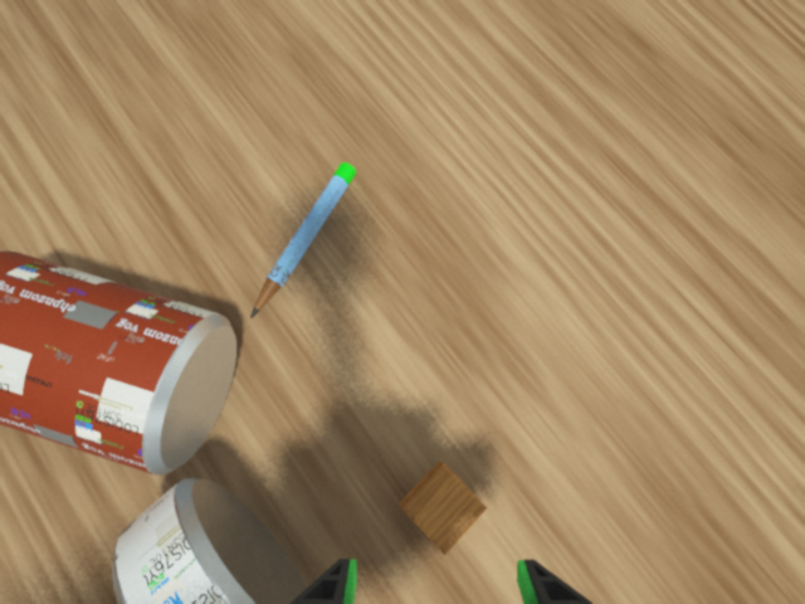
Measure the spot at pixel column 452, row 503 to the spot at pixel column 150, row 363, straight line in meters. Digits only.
0.141
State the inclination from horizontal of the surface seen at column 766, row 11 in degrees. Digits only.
0
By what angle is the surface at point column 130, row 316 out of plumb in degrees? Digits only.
55
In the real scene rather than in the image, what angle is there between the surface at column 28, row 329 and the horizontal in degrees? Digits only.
5
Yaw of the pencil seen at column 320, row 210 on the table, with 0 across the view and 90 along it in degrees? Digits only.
61
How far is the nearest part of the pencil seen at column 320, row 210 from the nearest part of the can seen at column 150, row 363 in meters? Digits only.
0.018
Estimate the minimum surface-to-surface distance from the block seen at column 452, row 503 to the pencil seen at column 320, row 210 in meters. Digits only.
0.122
